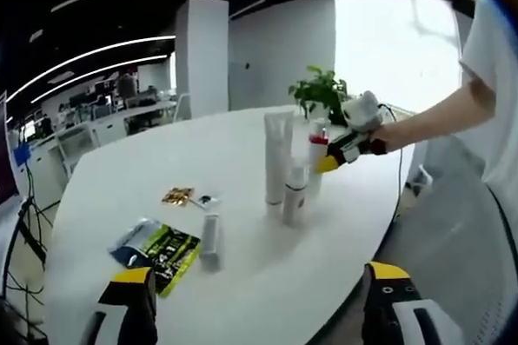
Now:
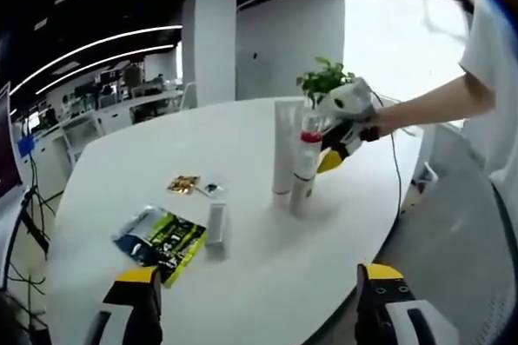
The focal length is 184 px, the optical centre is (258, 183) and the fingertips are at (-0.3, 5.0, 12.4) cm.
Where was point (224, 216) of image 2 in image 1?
[217, 227]
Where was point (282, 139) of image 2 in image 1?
[272, 150]
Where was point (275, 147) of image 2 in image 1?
[267, 158]
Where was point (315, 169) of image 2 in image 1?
[306, 179]
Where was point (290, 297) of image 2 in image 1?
[286, 306]
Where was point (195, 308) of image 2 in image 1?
[192, 317]
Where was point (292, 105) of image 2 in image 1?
[282, 116]
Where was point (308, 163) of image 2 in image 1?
[299, 174]
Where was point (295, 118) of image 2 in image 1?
[285, 129]
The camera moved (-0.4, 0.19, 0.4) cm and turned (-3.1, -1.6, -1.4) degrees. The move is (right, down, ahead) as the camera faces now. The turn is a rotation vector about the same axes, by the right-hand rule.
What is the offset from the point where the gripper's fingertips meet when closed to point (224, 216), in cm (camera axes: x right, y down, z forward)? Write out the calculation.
Same point in image 1: (217, 227)
Lens distortion: small
Without the rotation = (217, 227) rotated by (3.1, 1.6, 1.4) degrees = (222, 215)
Parallax in x = 222 - 224 = -2 px, too small to triangulate
Depth by eye: about 28.1 cm
Right of the camera: about -5.4 cm
Down from the camera: about 5.1 cm
Offset = (right, down, depth) - fingertips = (-5.4, 5.1, 28.1) - (-0.3, 5.0, 12.4) = (-5.1, 0.1, 15.7) cm
Between the fingers? no
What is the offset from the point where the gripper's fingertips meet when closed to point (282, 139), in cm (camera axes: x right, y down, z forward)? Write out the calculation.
Same point in image 1: (272, 150)
Lens distortion: small
Without the rotation = (272, 150) rotated by (3.1, 1.6, 1.4) degrees = (278, 140)
Parallax in x = 278 - 282 = -4 px, too small to triangulate
Depth by eye: about 26.5 cm
Right of the camera: about 3.5 cm
Down from the camera: about -6.5 cm
Offset = (right, down, depth) - fingertips = (3.5, -6.5, 26.5) - (-0.3, 5.0, 12.4) = (3.8, -11.5, 14.1) cm
Between the fingers? no
